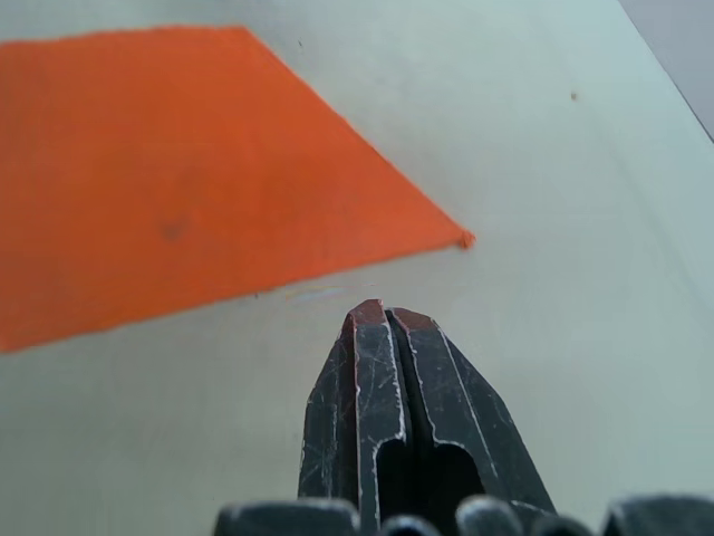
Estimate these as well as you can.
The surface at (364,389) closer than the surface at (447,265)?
yes
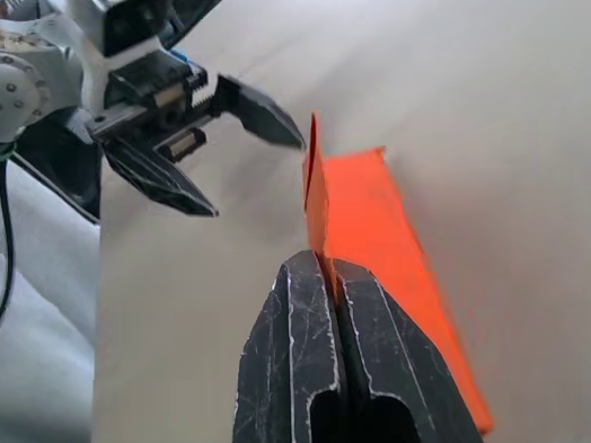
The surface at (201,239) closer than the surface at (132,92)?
no
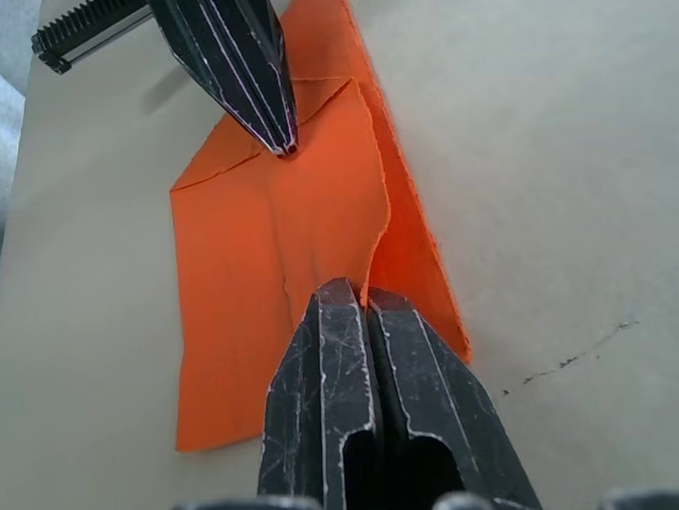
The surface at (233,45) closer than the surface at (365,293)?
no
